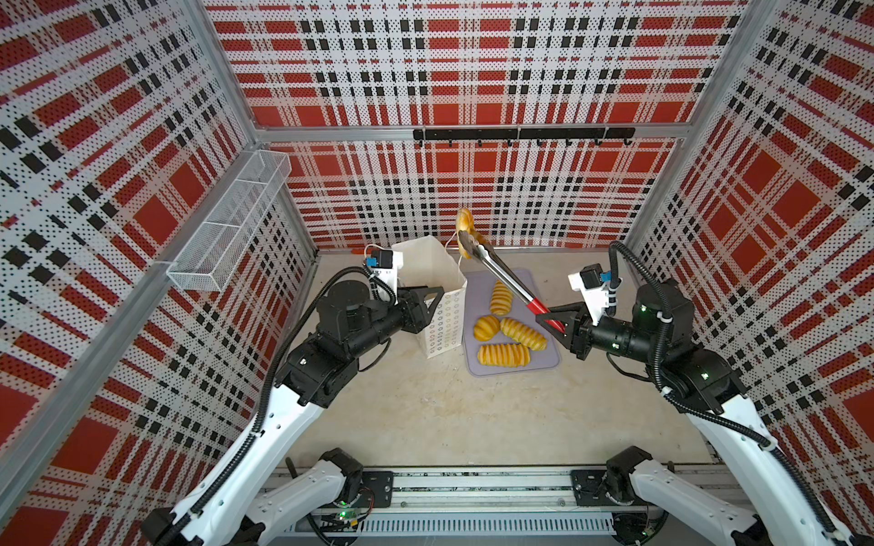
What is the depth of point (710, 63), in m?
0.803
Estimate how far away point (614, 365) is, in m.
0.557
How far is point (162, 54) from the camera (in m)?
0.648
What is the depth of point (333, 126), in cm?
90.9
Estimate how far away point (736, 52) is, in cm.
76.2
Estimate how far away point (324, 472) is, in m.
0.618
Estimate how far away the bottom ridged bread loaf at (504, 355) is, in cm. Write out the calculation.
Physical size ≈ 14.9 cm
Edges: (477, 355), (531, 355)
Size in the image = 531 − 477 = 54 px
Focal length ≈ 330 px
Depth = focal length × physical size / size in the image = 330 × 14.9 / 54 = 91.1 cm
